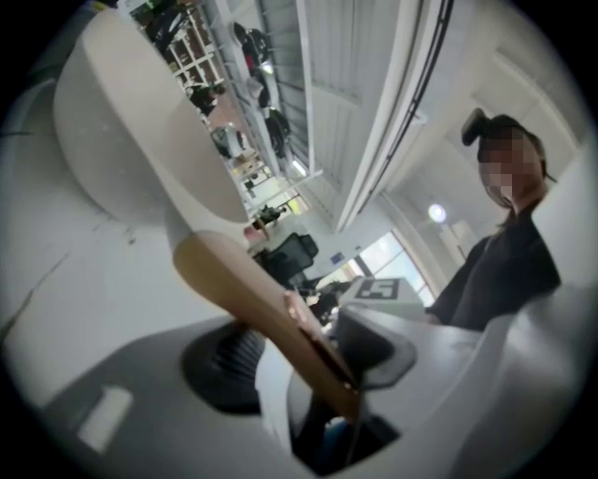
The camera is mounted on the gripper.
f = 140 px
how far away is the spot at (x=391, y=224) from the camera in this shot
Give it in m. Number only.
4.711

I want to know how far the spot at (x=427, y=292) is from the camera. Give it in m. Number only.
4.028

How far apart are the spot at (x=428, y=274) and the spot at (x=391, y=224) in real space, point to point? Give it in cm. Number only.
232.9

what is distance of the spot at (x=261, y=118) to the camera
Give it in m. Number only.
0.762

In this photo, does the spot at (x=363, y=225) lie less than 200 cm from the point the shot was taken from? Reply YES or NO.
NO

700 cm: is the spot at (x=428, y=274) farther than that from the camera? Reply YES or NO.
NO

